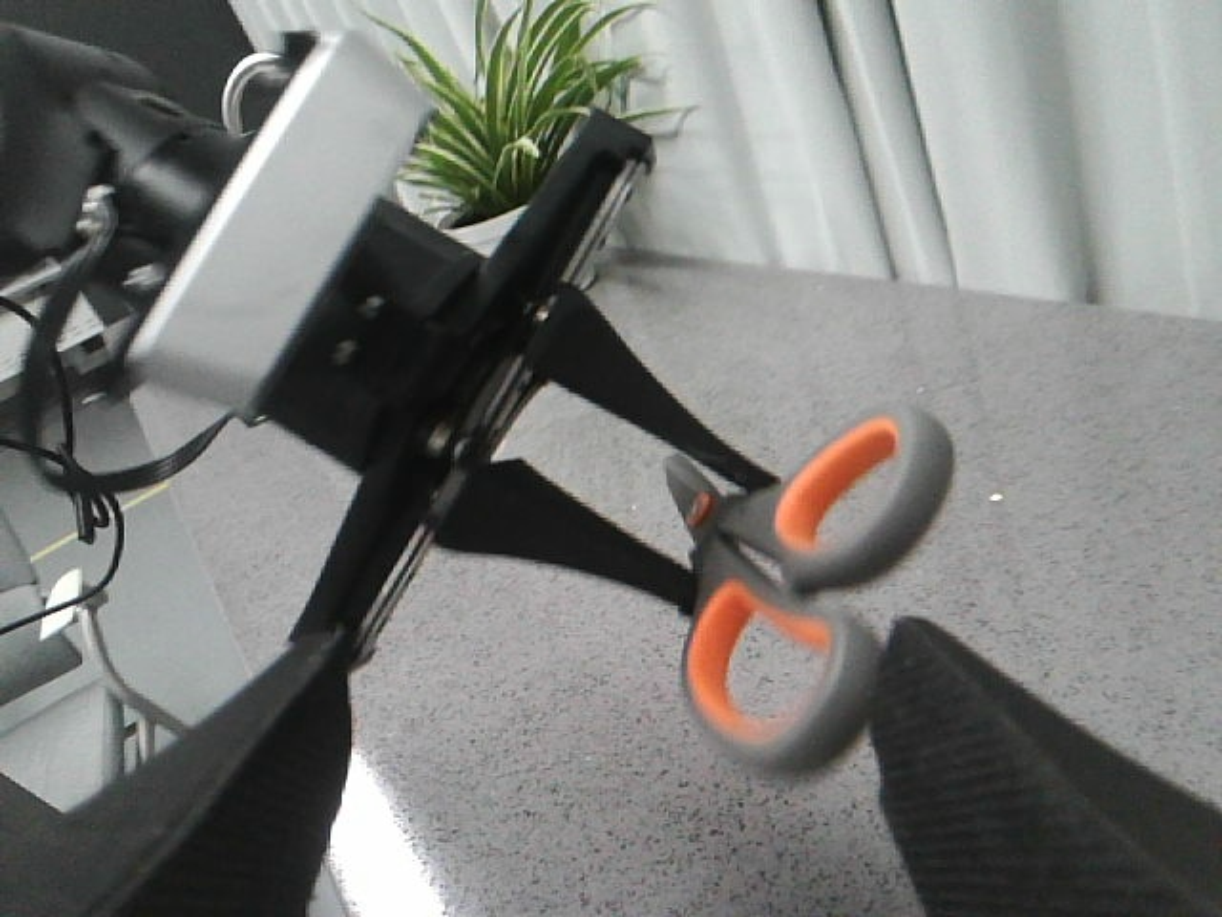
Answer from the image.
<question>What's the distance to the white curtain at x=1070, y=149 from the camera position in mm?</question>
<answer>666</answer>
